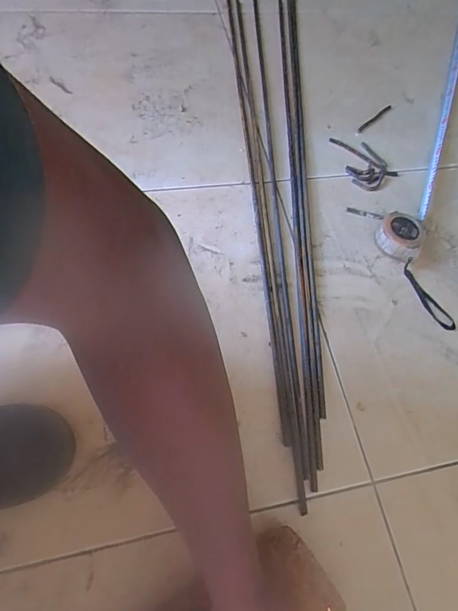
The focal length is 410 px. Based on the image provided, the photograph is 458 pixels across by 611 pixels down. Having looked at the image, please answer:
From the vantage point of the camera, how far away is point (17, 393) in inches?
20.02

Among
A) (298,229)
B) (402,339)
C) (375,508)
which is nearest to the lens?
(375,508)

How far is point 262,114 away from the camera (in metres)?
0.752

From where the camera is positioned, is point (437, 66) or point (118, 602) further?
point (437, 66)

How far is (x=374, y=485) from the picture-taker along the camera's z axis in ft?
1.652

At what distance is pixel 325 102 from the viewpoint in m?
0.783

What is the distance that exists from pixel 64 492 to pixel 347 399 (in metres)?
0.368

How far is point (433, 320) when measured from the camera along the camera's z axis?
0.608m

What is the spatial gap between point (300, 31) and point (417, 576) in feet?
3.221

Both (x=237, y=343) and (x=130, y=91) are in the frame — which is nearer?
(x=237, y=343)

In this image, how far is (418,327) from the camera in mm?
601

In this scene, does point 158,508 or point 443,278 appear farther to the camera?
point 443,278

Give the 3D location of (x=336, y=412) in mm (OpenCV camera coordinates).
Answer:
(142, 141, 536)

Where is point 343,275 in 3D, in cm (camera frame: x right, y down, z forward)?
(17.7, -4.6, 62.8)

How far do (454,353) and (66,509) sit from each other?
54.7cm

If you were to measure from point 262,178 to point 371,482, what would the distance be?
0.490 meters

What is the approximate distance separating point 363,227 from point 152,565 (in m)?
0.563

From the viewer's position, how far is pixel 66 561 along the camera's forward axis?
0.441 metres

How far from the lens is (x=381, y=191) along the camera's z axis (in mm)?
706

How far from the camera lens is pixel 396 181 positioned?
716mm

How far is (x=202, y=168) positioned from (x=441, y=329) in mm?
451

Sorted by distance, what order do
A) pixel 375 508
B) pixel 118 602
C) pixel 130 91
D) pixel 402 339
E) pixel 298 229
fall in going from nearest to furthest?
1. pixel 118 602
2. pixel 375 508
3. pixel 402 339
4. pixel 298 229
5. pixel 130 91

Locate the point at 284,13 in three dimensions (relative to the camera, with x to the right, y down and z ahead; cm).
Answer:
(12.1, -63.3, 88.0)
